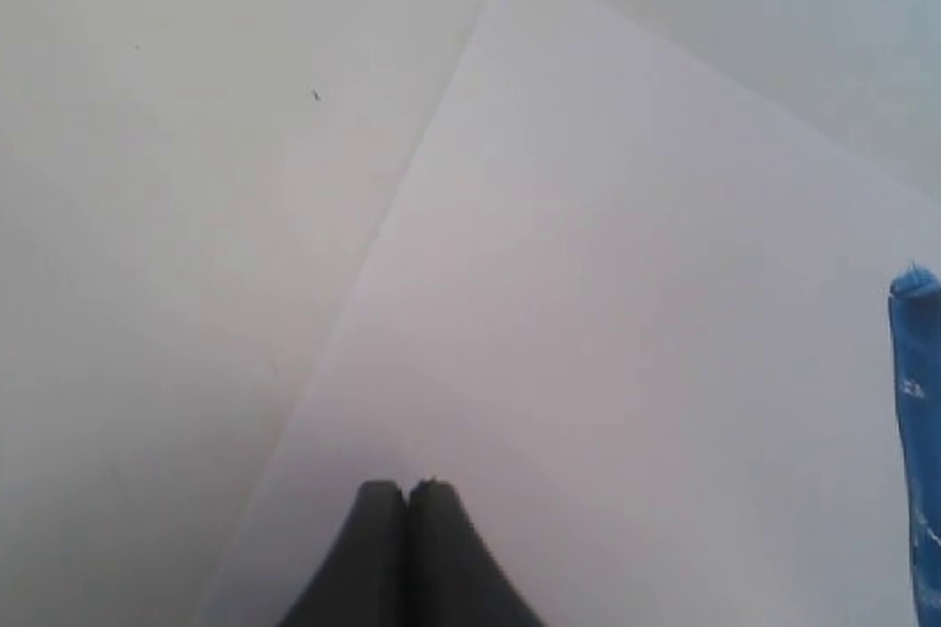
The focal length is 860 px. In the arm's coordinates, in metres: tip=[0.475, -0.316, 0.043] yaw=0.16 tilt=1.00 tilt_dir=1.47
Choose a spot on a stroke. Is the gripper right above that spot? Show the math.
Stroke: at (929, 462)
Going straight down, the gripper lands at: (383, 566)
Offset right in the image ≈ 0.112 m
Offset up in the image ≈ 0.033 m
Image right, in the arm's axes = (cos(yaw), sin(yaw)) = (cos(0.16), sin(0.16)) = (0.987, 0.159)
Image up, in the arm's axes = (-sin(yaw), cos(yaw)) = (-0.159, 0.987)
Move = offset right × image right + offset up × image up = 0.112 × (0.987, 0.159) + 0.033 × (-0.159, 0.987) = (0.105, 0.050) m
New position = tip + move = (0.475, -0.316) + (0.105, 0.050) = (0.580, -0.266) m
Distance to move = √(0.105² + 0.050²) = 0.116 m
Lined up (within 0.02 m)? 0.116 ≥ 0.02, so no
